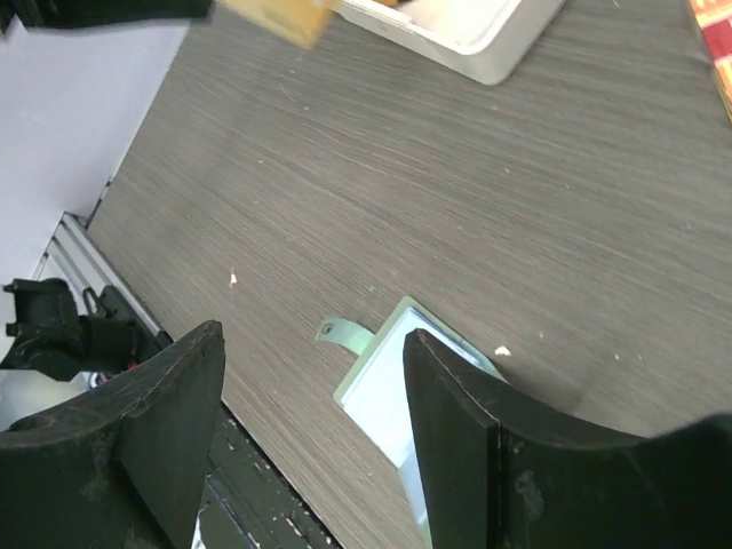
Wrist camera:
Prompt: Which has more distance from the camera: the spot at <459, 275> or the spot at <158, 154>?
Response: The spot at <158, 154>.

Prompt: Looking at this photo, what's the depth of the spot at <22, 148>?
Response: 649 mm.

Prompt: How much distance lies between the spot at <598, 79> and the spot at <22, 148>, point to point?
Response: 707 mm.

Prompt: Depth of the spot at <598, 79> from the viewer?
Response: 351 mm.

